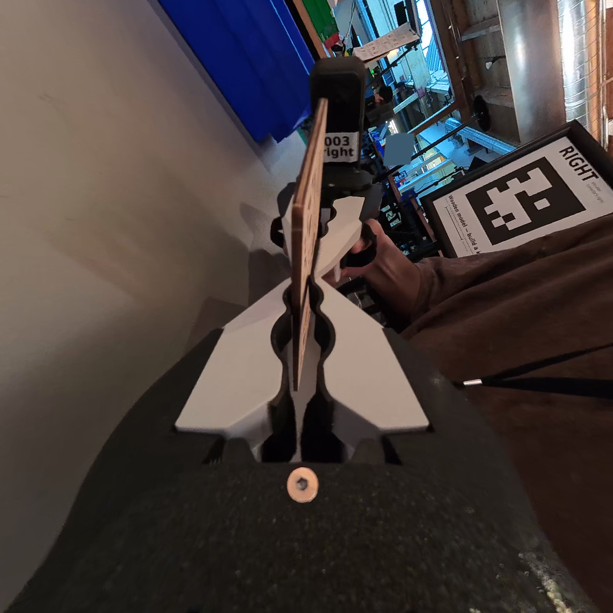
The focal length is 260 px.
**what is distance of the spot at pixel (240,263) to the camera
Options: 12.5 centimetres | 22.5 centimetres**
22.5 centimetres

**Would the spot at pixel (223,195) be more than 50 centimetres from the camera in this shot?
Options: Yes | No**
No

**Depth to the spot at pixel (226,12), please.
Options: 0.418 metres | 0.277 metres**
0.277 metres

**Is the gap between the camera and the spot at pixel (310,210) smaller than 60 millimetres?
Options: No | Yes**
No

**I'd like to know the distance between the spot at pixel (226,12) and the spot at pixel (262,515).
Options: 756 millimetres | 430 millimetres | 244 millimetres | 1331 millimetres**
430 millimetres

